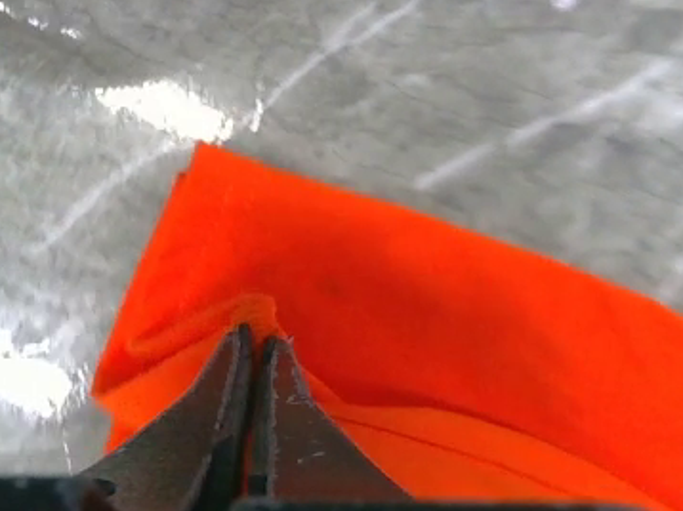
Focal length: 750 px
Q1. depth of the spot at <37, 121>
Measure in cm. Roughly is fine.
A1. Relative to the camera, the spot at <37, 121> sits at a depth of 19 centimeters.

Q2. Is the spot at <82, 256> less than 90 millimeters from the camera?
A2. No

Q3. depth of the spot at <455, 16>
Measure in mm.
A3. In this image, the depth of the spot at <455, 16> is roughly 206 millimeters.

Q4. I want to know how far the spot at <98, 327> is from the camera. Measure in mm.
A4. The distance between the lens and the spot at <98, 327> is 194 millimeters.

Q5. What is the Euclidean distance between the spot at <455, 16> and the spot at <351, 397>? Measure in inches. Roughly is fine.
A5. A string stretched from the spot at <455, 16> to the spot at <351, 397> would measure 4 inches.

